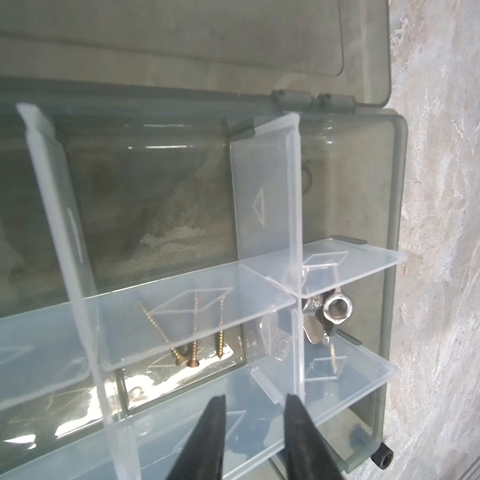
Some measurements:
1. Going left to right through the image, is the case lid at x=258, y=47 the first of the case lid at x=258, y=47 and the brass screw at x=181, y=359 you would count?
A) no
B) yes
A
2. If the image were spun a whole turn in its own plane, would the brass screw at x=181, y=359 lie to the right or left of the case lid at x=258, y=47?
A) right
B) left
B
